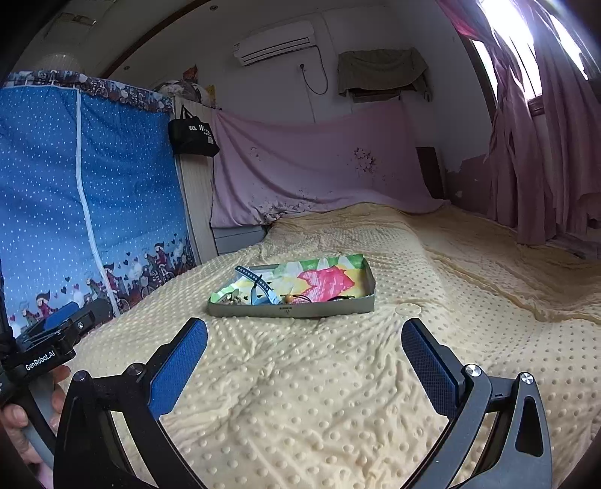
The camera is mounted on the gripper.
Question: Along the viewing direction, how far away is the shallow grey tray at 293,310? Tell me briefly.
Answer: I'd estimate 42.1 cm.

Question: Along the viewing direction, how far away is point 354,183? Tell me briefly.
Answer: I'd estimate 176.2 cm.

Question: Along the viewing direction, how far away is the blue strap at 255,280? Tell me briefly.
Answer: I'd estimate 43.9 cm.

